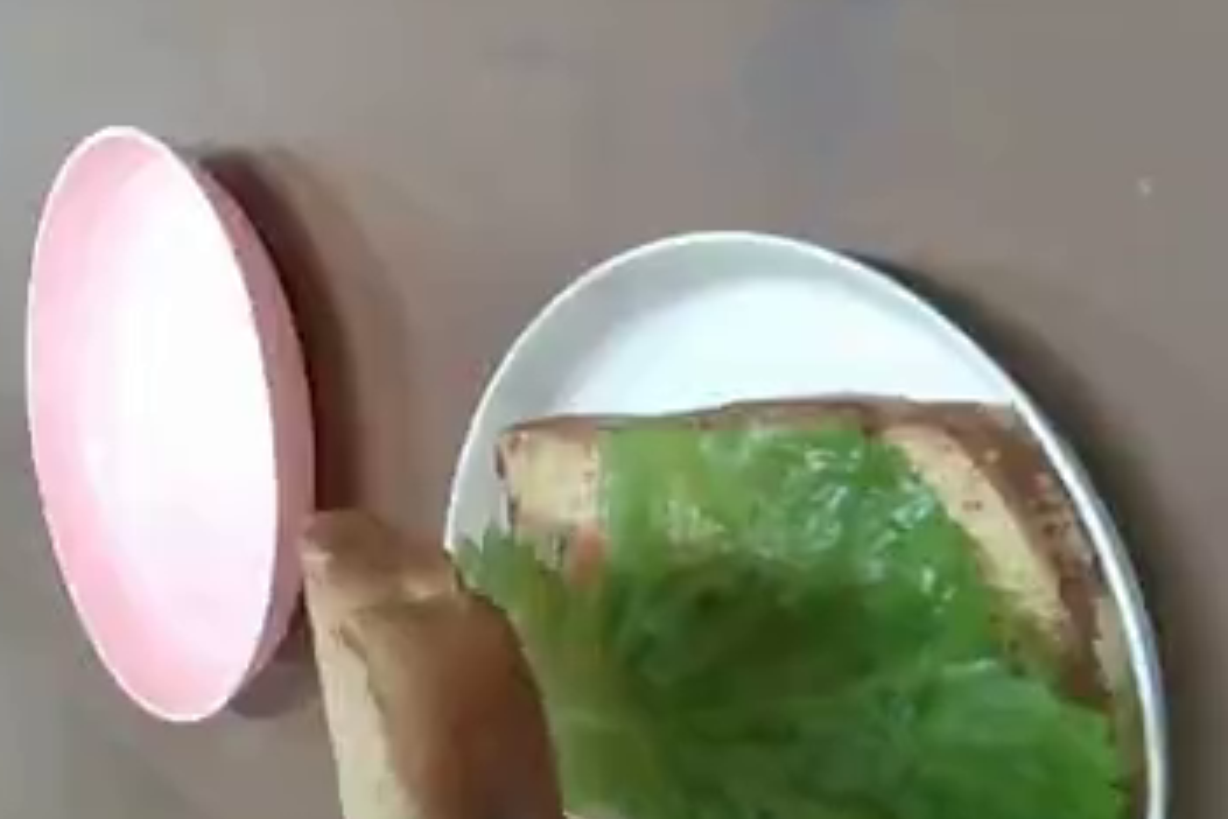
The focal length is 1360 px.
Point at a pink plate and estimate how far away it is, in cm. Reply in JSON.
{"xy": [169, 428], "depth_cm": 48.9}
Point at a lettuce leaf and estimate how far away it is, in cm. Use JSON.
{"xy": [792, 691], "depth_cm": 22.9}
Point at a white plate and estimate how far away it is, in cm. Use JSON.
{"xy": [683, 323], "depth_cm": 28.1}
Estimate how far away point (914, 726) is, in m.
0.216
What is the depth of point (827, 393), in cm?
25.6
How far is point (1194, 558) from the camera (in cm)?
21.3
